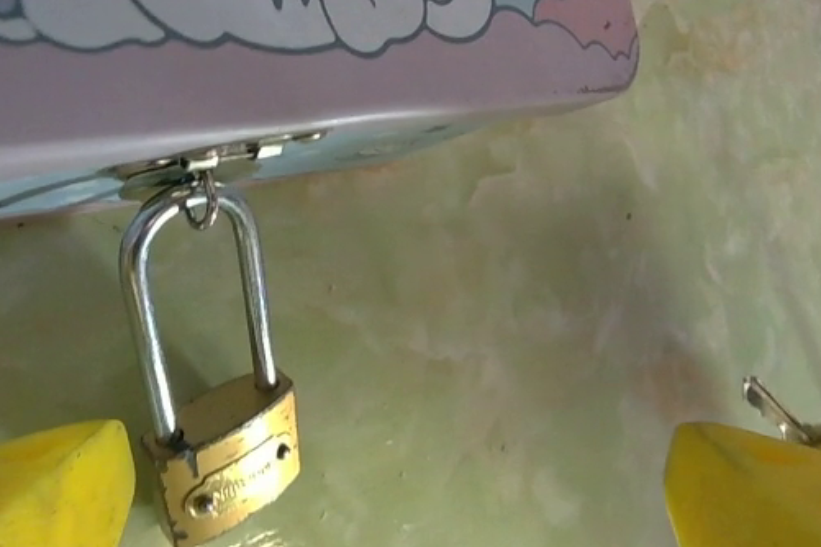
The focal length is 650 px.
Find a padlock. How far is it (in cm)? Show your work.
Location: (223, 449)
Endpoints: (143, 376), (271, 346)
Size in pixels = √((271 - 143)² + (376 - 346)²) = 131 px
True size ≈ 2.4 cm
Distance = focal length · true size / size in pixels = 650 · 2.4 / 131 = 11.9 cm
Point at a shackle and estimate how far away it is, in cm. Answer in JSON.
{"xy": [177, 200], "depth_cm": 9.8}
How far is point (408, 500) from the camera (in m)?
0.169
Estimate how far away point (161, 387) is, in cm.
11.1
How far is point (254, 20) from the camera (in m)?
0.076
